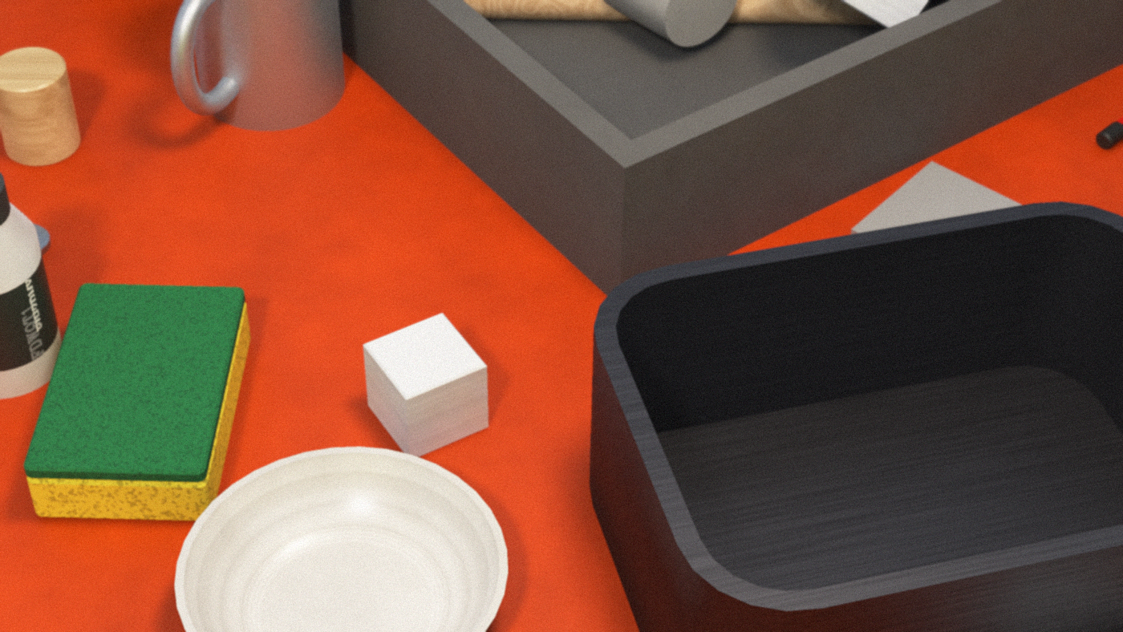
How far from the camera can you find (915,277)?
0.741 metres

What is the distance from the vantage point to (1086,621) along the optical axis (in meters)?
0.641

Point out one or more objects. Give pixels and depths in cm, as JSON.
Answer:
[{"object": "sponge", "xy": [139, 403], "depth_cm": 73.6}, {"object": "cylinder", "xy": [37, 107], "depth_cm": 86.5}]

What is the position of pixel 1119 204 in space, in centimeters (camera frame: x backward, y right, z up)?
(-87.4, 25.2, 5.0)

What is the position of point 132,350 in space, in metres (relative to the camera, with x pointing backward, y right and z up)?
(-0.758, -0.168, -0.013)

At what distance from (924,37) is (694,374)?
0.666 ft

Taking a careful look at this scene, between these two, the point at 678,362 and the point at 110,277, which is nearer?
the point at 678,362

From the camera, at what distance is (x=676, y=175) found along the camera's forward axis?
79.2 centimetres

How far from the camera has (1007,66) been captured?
894 mm

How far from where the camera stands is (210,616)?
677mm

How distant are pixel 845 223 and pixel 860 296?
128mm

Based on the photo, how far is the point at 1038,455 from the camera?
75.5cm

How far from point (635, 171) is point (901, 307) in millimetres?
118

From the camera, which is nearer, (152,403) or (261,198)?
(152,403)

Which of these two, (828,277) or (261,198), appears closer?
(828,277)

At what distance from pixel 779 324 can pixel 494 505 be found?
12.9cm

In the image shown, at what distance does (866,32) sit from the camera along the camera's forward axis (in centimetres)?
96.7

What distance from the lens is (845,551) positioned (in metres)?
0.718
